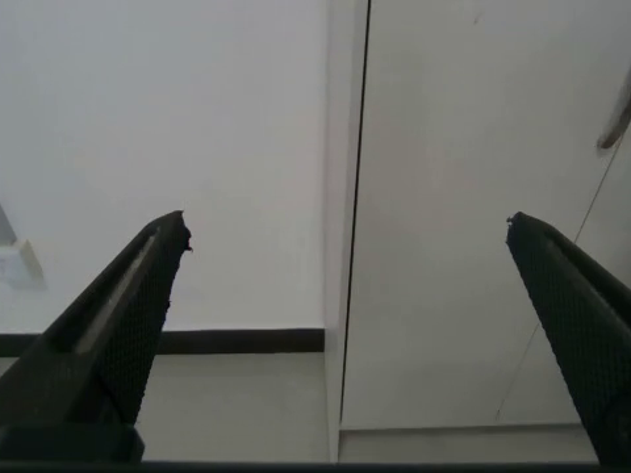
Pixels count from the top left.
1. If you measured straight from the spot at pixel x=517, y=291 to the spot at pixel x=471, y=87 with a ruler, what would you get in millimeters? Number only.
245
2. Estimate how far from the lens the spot at pixel x=238, y=25 is. Give it in millimeters. Number only.
533
3. Estimate the distance that separates the spot at pixel x=601, y=111 and the spot at pixel x=426, y=107. Give it in millimeters. Number only.
151
4. How far away from the viewer does the spot at pixel x=426, y=107 sit in millimeters? Number only.
338
5. Can you tell how far the spot at pixel x=471, y=87 is from the camera in millimeters? Number only.
332
6. Is the spot at pixel x=310, y=80 less than 900 millimeters from the camera? Answer yes or no.
Yes
